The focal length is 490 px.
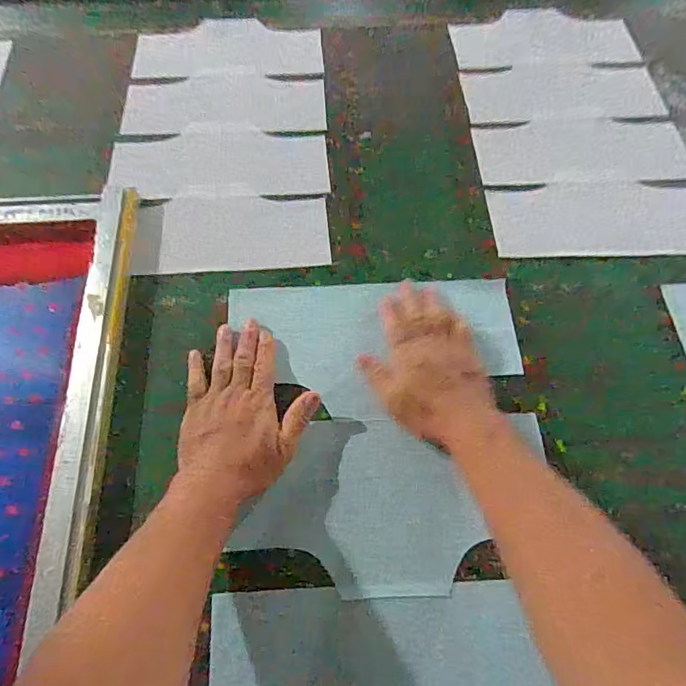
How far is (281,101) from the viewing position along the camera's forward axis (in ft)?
2.428

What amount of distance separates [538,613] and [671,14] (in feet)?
3.404

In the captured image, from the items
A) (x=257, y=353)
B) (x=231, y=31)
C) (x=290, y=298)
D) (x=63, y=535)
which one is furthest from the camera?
(x=231, y=31)

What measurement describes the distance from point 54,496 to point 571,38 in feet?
3.218

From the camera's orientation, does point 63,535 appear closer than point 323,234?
Yes

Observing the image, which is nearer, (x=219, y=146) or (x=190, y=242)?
(x=190, y=242)

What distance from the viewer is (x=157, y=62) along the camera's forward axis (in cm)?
76.5

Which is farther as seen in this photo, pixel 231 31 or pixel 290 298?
pixel 231 31

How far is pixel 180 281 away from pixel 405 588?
1.361ft

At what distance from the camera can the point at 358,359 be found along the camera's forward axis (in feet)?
1.795

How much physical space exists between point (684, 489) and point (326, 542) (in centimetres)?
37.4

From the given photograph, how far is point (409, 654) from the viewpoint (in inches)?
17.31

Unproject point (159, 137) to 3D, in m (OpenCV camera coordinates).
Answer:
(-0.264, -0.296, 0.689)

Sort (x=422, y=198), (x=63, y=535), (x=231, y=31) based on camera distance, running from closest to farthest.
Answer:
(x=63, y=535) < (x=422, y=198) < (x=231, y=31)

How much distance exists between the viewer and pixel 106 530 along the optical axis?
0.449 metres

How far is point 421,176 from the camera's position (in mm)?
675

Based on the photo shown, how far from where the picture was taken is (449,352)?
0.537 metres

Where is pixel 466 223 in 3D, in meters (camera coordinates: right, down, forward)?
(0.159, -0.155, 0.642)

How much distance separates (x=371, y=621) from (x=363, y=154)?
573 millimetres

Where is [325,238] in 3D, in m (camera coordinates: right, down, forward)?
(-0.023, -0.135, 0.628)

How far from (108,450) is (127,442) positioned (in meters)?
0.019

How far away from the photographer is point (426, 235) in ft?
2.069

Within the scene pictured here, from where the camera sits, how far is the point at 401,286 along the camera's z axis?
588 millimetres
